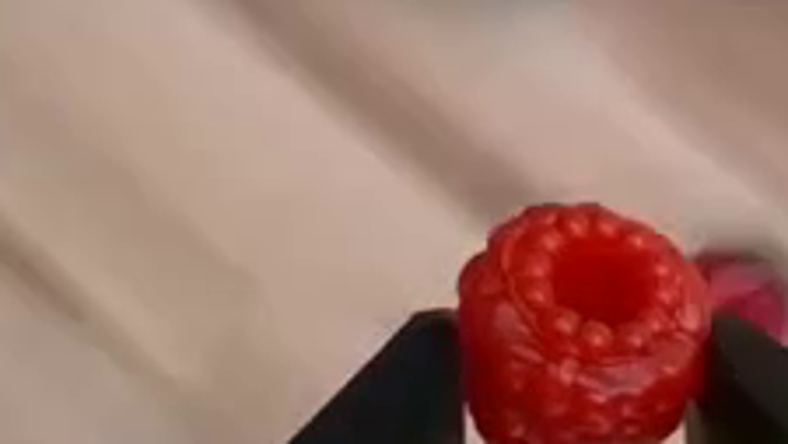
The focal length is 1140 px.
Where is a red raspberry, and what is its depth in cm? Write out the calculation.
Location: (579, 288)
Edges: (462, 351), (707, 332)
Span in the image = √((707 − 462)² + (351 − 332)²) = 246 px
Physical span ≈ 2.1 cm
Distance = focal length × physical span / span in the image = 1140 × 2.1 / 246 = 9.7 cm
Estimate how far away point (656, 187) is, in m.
0.203
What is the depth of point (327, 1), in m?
0.217
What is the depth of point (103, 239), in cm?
26.3
